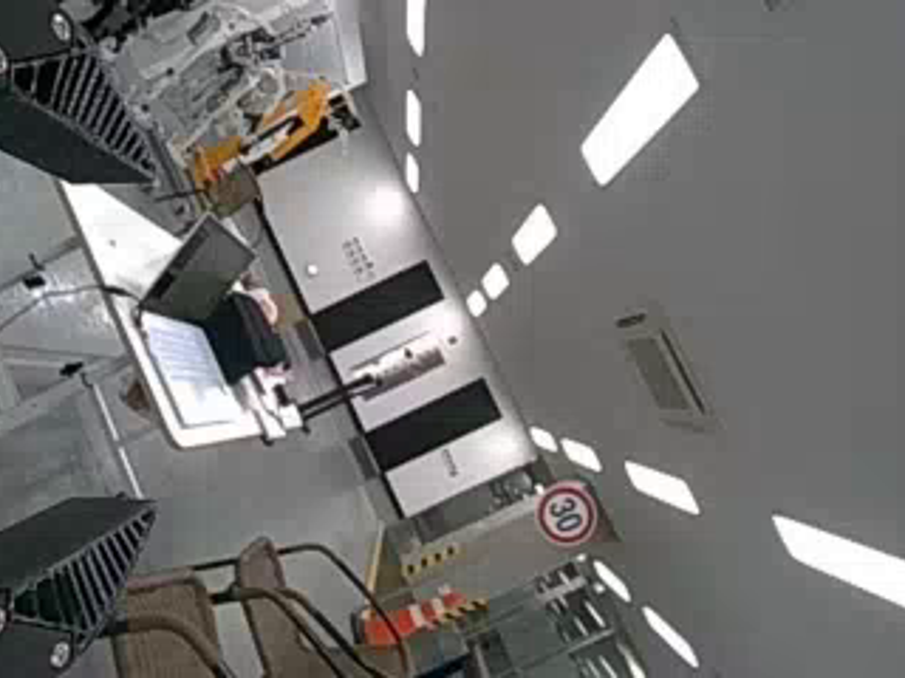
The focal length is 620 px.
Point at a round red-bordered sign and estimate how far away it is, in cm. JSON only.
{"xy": [567, 512], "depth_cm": 469.5}
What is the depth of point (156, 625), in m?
1.06
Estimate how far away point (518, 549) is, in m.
7.78
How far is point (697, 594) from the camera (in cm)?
567.3
